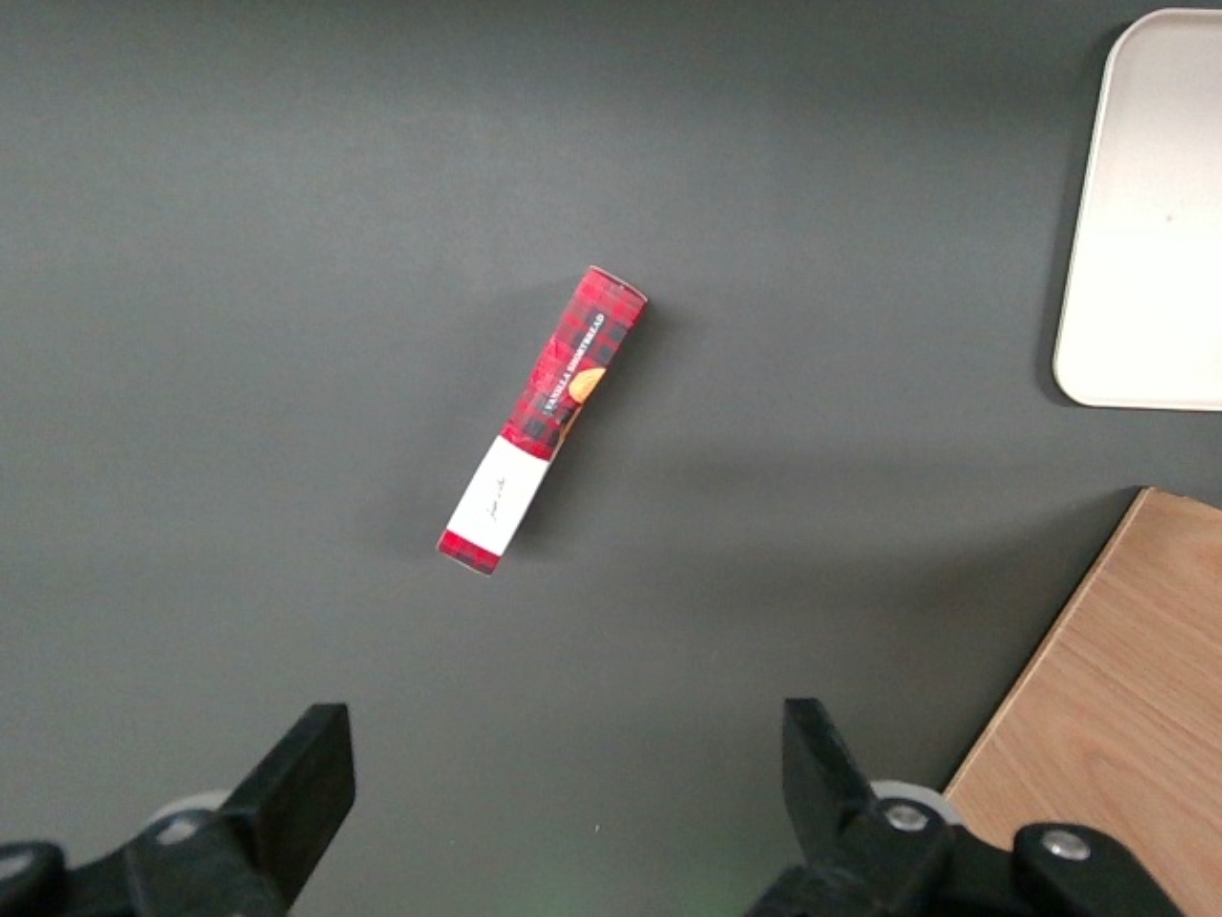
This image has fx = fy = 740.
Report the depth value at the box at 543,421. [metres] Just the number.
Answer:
0.474
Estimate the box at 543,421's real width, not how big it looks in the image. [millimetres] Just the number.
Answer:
37
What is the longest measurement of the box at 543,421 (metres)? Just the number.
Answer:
0.219
